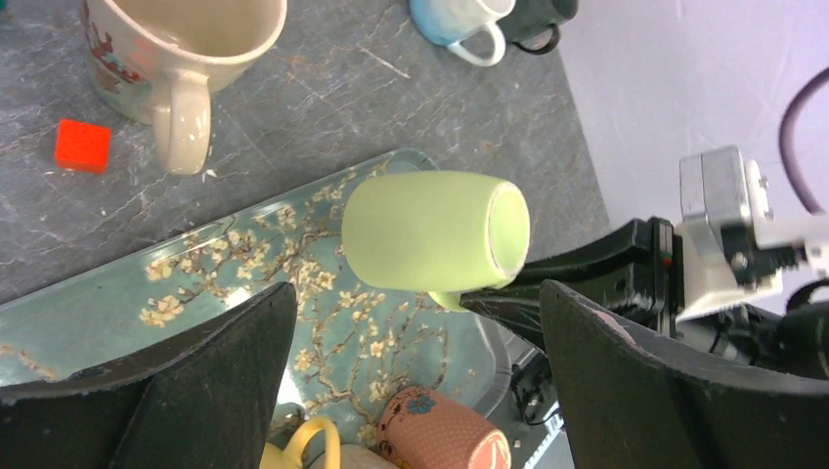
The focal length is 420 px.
[request] If a vertical line swept across the image from right to left, which would it hit last: the coral-pink mug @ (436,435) or the handle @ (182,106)?
(A) the handle
(B) the coral-pink mug
[reply] A
[request] If the coral-pink mug and the handle traded places, would the coral-pink mug end up to the right or left of the handle?
(A) left
(B) right
[reply] A
[request] Working up from the photo's lower edge, would the coral-pink mug be met later than the handle?
(A) no
(B) yes
[reply] A
[request] Would it be a mistake to say the handle is farther from the camera than the coral-pink mug?
(A) no
(B) yes
[reply] B
[request] Would a line sliding down from the top of the photo reach the coral-pink mug before the handle?
(A) no
(B) yes
[reply] A
